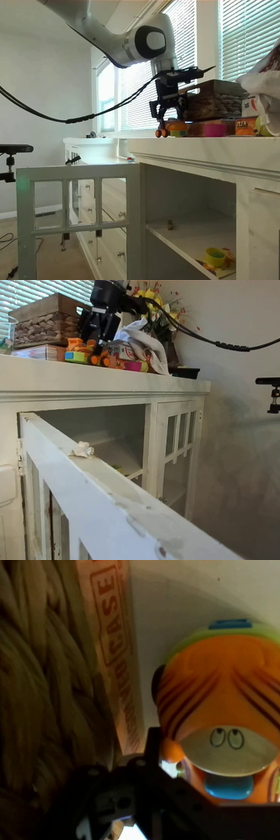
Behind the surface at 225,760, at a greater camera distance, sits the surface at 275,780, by 0.022 m.
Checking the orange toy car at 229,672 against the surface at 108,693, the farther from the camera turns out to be the surface at 108,693.
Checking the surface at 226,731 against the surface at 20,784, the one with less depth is the surface at 20,784.
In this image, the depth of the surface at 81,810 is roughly 0.094 m.
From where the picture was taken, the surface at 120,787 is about 0.114 m away.
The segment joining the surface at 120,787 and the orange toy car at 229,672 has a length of 0.070 m.
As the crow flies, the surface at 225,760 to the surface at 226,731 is 0.014 m.
